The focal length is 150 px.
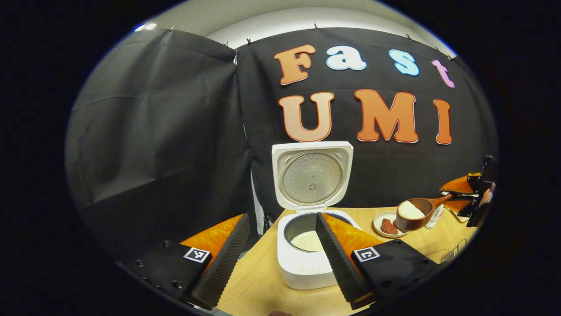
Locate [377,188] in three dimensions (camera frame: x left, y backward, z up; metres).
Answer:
(-0.534, -0.651, -0.189)

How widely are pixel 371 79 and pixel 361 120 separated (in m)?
0.29

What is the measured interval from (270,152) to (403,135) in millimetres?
843

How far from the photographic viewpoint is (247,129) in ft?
3.30

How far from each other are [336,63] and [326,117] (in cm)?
39.8

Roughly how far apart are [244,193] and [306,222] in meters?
0.65

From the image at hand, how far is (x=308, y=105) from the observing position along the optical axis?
0.79 metres

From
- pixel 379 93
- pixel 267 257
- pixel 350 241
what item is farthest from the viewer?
pixel 379 93

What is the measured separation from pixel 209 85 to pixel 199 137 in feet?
1.22

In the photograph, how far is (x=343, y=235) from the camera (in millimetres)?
94

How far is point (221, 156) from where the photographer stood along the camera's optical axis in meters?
0.81

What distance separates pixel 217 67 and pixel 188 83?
341 millimetres

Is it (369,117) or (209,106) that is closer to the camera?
(369,117)

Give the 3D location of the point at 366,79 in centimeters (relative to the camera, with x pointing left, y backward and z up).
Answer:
(-46.5, -57.3, 48.3)

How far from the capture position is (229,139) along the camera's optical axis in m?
0.87

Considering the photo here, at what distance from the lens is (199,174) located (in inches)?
25.71

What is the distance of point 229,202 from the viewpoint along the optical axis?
845 mm

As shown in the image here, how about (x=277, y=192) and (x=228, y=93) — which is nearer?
(x=277, y=192)

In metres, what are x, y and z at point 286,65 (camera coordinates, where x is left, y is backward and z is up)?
(-0.041, -0.788, 0.700)

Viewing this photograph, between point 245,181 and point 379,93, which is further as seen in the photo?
point 245,181

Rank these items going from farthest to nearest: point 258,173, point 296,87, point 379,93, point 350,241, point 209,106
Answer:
1. point 258,173
2. point 296,87
3. point 209,106
4. point 379,93
5. point 350,241

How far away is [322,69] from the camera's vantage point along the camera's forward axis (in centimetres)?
68.7

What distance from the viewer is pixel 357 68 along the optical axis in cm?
58.1
